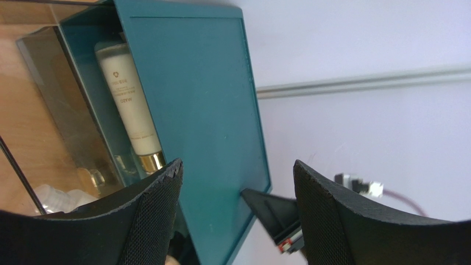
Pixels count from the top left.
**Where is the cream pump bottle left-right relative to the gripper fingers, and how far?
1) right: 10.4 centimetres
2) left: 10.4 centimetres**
2)

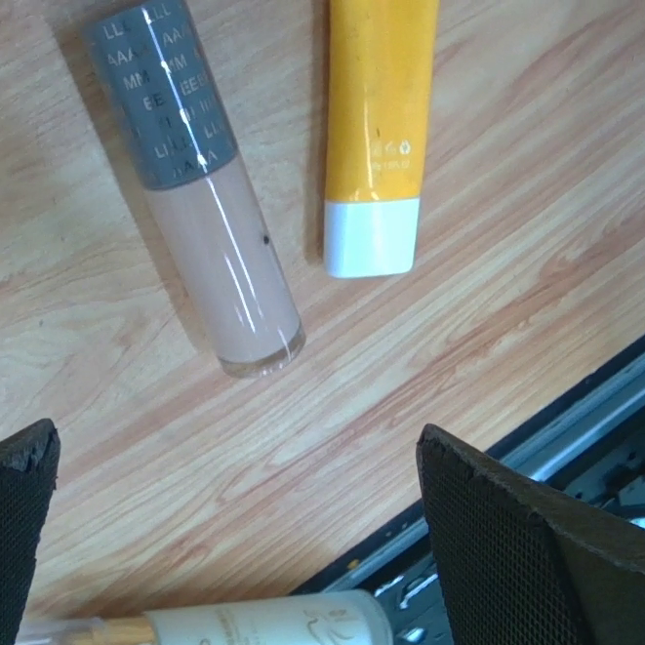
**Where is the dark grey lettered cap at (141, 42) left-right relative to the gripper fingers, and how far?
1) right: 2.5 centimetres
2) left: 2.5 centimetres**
2)

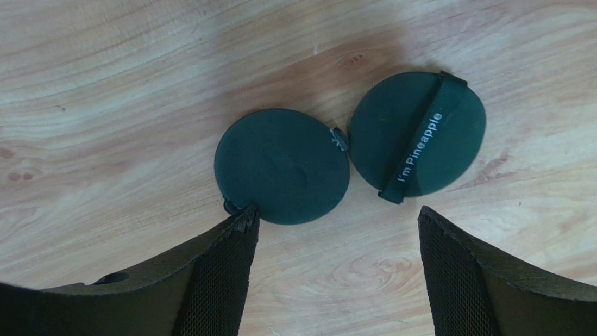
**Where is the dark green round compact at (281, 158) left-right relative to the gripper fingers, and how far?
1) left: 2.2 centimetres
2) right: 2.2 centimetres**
1)

